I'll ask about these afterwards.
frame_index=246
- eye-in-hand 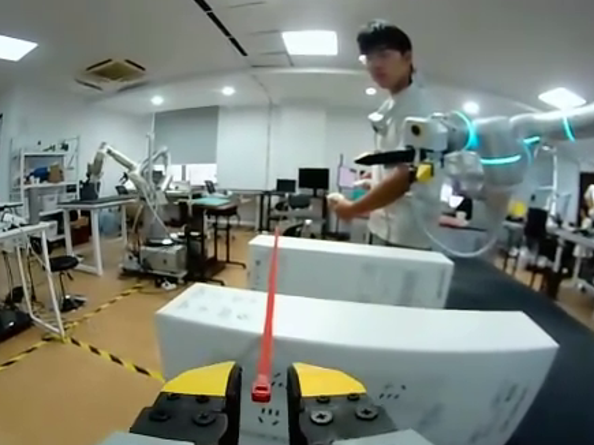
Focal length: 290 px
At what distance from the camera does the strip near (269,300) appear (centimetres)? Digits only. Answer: 19.0
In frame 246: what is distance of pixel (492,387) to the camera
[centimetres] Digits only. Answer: 13.3
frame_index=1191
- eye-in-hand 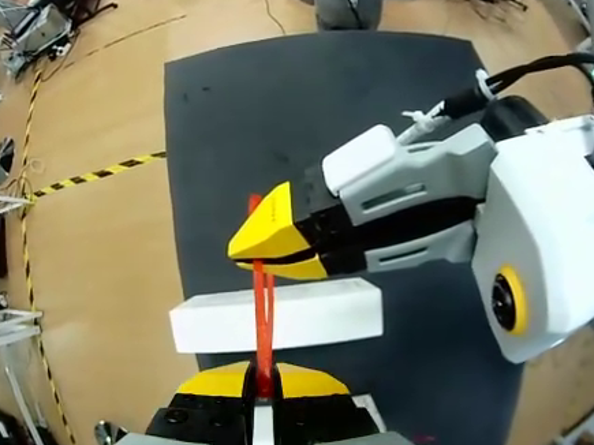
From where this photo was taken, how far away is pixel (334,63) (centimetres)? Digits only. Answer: 48.2
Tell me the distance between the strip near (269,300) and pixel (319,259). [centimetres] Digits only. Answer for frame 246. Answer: 18.0
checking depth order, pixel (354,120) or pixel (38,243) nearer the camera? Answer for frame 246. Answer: pixel (38,243)
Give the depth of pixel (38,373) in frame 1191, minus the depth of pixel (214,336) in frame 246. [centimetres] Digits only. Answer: 102.5
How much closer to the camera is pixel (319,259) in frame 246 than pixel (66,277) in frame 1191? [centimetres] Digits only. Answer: 85.7
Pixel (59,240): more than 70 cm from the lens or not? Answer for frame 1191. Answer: Yes.
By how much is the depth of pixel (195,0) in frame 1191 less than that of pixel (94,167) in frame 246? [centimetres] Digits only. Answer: 89.6
